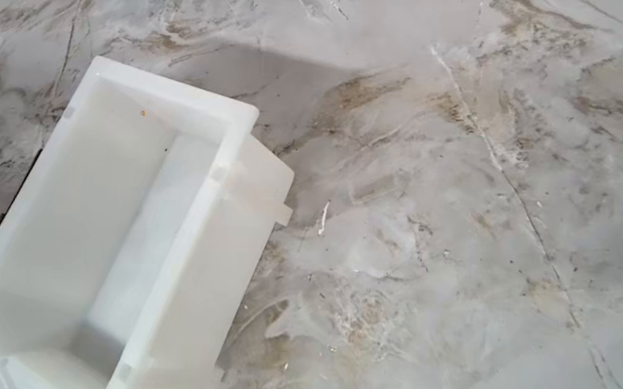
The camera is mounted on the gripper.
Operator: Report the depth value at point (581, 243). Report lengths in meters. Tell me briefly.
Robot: Point (581, 243) is at a depth of 0.259m.
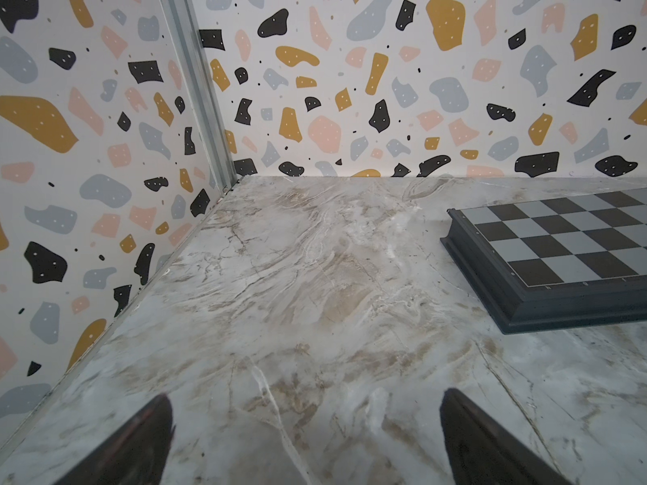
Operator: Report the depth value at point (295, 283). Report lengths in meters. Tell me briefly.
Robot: Point (295, 283) is at a depth of 0.284m.
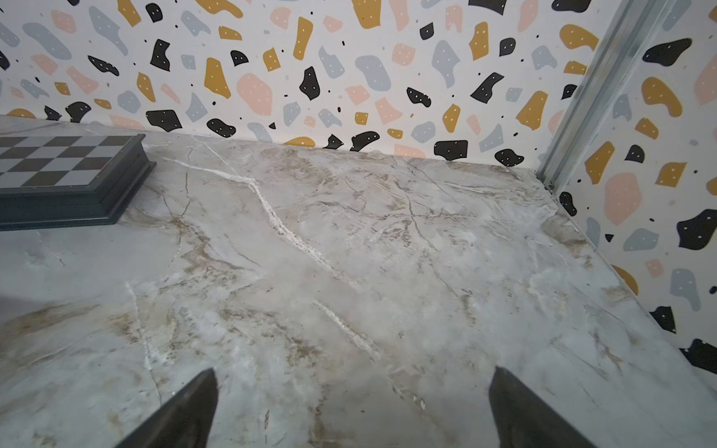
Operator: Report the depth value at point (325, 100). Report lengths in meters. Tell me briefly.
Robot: Point (325, 100) is at a depth of 0.442m.
